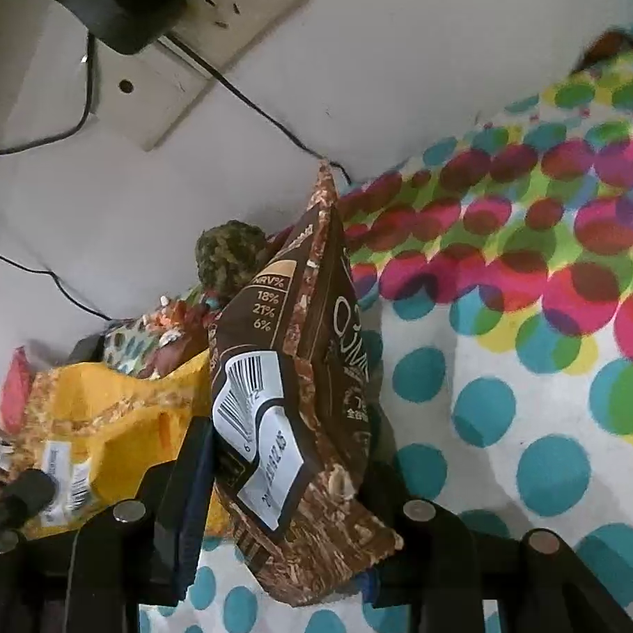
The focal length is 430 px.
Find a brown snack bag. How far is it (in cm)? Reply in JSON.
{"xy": [308, 349], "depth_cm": 9.6}
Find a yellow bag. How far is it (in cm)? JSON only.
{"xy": [106, 426], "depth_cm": 19.6}
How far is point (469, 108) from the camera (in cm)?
20.6
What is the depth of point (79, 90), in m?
0.251
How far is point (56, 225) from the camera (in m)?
0.400
